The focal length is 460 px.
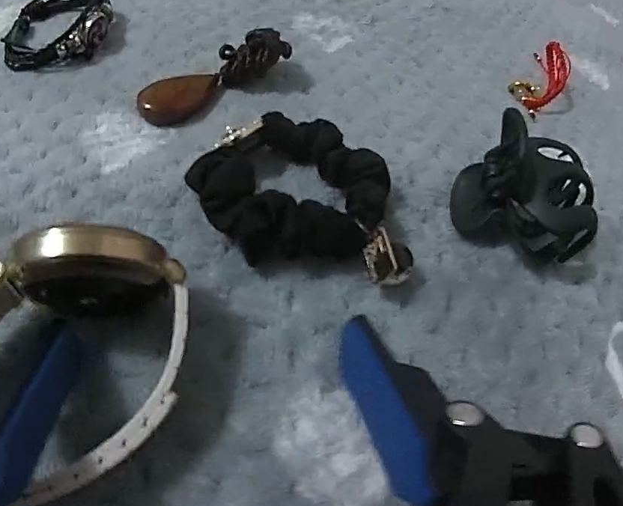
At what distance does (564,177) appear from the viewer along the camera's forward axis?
0.14 metres

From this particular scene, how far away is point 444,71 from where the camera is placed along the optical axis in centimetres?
22.9

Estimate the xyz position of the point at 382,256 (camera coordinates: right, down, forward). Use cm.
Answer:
(2.1, 0.1, 13.3)

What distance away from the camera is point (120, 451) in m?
0.09

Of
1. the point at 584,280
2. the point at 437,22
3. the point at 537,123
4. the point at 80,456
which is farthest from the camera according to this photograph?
the point at 437,22

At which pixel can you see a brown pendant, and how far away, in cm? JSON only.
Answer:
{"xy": [183, 98], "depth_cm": 17.4}

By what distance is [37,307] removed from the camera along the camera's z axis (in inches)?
4.44

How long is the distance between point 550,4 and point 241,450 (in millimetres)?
416

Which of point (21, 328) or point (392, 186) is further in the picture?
point (392, 186)

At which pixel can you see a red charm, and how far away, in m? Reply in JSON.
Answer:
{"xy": [545, 75], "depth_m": 0.247}

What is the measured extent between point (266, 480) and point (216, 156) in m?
0.10

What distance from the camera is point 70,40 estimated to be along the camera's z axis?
7.16 inches

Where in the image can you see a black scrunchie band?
[296,187]

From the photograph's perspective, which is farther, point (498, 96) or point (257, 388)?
point (498, 96)

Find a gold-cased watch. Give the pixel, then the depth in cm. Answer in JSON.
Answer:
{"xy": [85, 262], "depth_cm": 9.4}

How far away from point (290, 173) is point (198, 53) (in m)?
0.09

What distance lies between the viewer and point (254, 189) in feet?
0.45

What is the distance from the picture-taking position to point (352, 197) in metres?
0.14

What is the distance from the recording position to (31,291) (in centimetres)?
9.5

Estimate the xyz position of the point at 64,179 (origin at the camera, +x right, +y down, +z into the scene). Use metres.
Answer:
(-0.088, -0.025, 0.146)

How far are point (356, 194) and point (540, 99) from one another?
0.15 meters

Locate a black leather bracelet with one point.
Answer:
(55,29)
